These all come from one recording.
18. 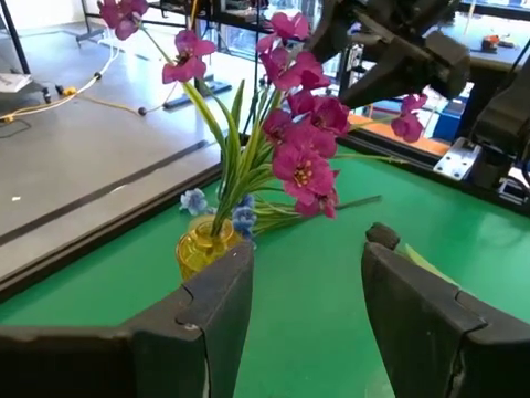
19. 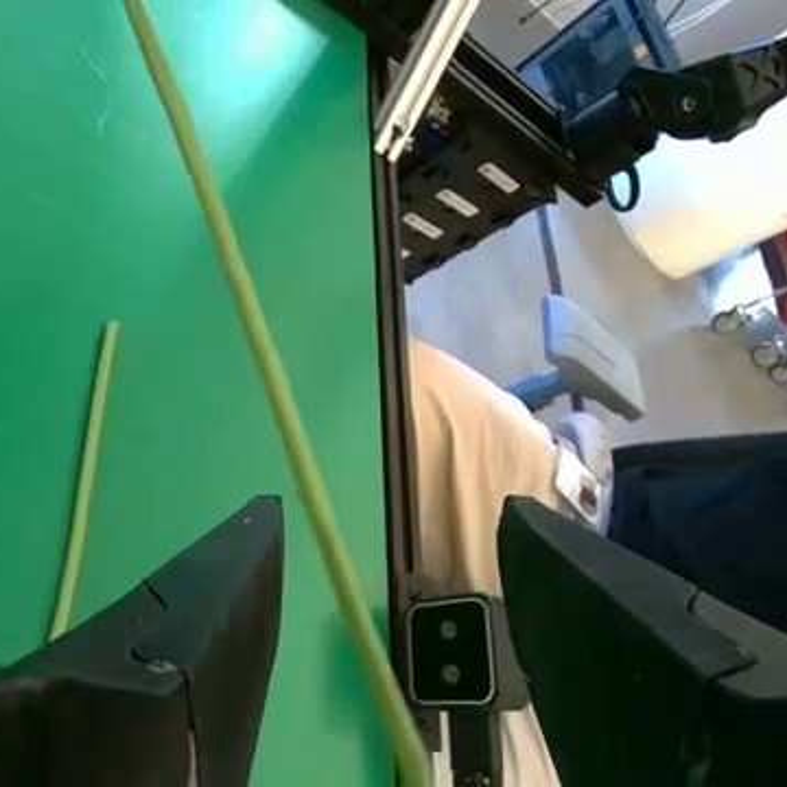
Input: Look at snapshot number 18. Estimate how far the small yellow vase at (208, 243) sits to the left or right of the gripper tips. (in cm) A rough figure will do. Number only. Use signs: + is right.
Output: -7
